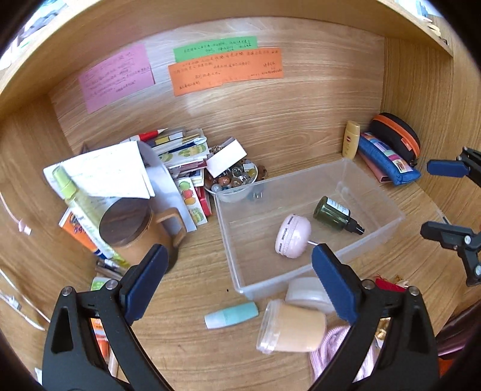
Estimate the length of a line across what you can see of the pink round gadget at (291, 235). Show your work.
Real span ≈ 4.1 cm
Endpoints: (278, 231), (308, 241)
Span in pixels = √((308 - 278)² + (241 - 231)²) = 32 px
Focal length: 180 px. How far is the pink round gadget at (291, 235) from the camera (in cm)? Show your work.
Depth = focal length · real span / span in pixels = 180 · 4.1 / 32 = 23.1 cm
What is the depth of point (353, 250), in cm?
20.9
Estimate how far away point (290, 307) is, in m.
0.167
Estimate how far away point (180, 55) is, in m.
0.235
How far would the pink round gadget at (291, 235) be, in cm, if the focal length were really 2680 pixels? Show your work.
Depth = focal length · real span / span in pixels = 2680 · 4.1 / 32 = 343.4 cm
